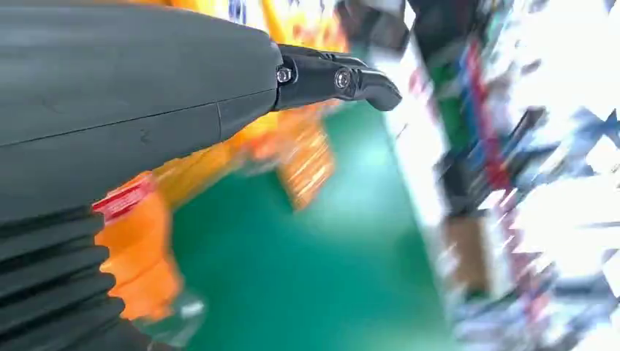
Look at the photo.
Operator: How far apart are the spot at column 254, row 179 and the spot at column 179, row 262 in real space, point to point? Tell me briefly.
Robot: Straight line: 5.1 in.
Operator: How far does the spot at column 179, row 262 lie from the point of view of this shot? Tell me briefly.
Robot: Somewhere near 10.9 in.
Operator: Depth to the spot at column 254, row 179, please. Tell me briefly.
Robot: 14.7 in from the camera.
